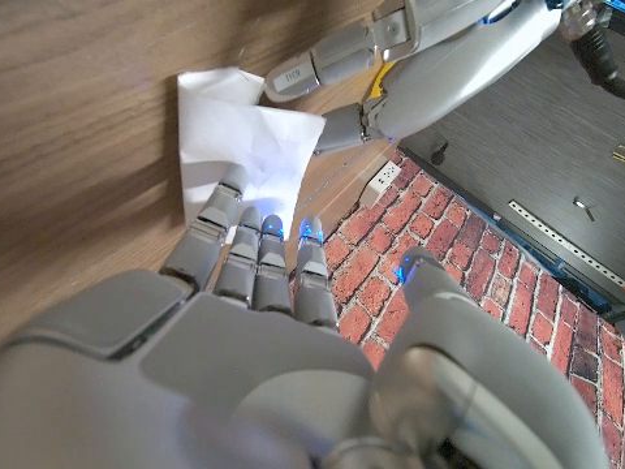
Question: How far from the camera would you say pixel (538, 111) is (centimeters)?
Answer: 171.4 cm

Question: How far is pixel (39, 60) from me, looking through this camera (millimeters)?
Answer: 102 mm

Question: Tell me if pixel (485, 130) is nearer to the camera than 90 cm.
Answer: no

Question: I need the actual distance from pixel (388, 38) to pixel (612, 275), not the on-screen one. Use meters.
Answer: 2.509 m

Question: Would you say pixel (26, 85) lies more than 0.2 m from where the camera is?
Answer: no

